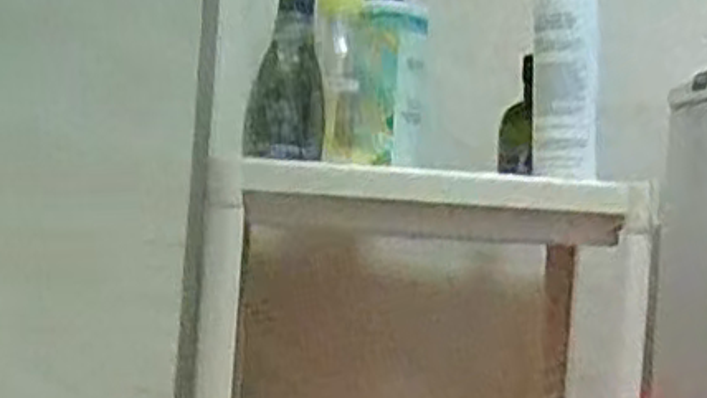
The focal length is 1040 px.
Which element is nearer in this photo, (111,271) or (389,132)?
(111,271)

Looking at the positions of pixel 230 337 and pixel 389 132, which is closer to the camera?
pixel 230 337

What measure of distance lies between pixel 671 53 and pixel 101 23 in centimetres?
58.3

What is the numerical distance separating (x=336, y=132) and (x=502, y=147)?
0.579 feet

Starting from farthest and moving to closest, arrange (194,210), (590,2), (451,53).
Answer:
1. (451,53)
2. (590,2)
3. (194,210)

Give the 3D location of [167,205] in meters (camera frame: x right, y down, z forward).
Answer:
(-0.148, 0.005, 0.818)

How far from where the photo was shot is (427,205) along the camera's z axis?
824 millimetres

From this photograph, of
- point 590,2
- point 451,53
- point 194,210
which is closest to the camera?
point 194,210

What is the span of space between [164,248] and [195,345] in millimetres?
84

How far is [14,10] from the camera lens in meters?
0.800

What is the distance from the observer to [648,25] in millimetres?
1058

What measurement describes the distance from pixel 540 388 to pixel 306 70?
43.8 cm

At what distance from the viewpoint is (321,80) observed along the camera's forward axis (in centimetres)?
86.3

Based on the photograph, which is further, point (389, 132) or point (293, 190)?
point (389, 132)

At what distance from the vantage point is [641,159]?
43.34 inches

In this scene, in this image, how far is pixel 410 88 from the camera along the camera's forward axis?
0.952 metres

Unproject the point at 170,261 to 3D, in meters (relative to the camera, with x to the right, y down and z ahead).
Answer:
(-0.150, 0.052, 0.846)

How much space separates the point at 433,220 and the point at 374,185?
63mm

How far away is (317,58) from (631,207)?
275mm

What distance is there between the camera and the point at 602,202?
2.688 feet

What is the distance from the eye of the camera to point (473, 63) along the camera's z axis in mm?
1011

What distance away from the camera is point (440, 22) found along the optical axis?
3.185 feet

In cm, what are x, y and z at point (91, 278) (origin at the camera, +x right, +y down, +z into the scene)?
(-20.9, 6.3, 81.8)
